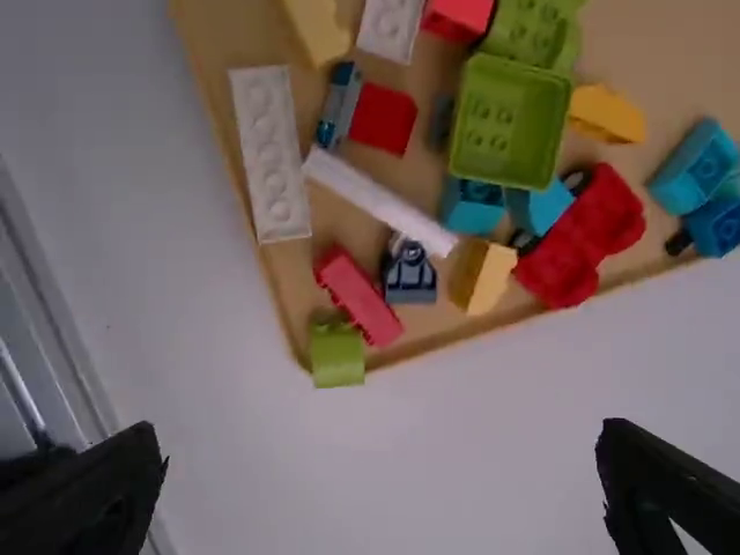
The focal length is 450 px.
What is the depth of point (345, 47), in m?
0.238
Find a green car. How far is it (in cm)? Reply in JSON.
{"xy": [534, 28], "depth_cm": 25.4}
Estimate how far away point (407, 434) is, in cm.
34.1
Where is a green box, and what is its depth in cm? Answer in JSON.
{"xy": [508, 143], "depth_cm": 26.1}
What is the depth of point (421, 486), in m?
0.355
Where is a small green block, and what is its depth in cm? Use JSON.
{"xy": [337, 355], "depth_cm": 28.0}
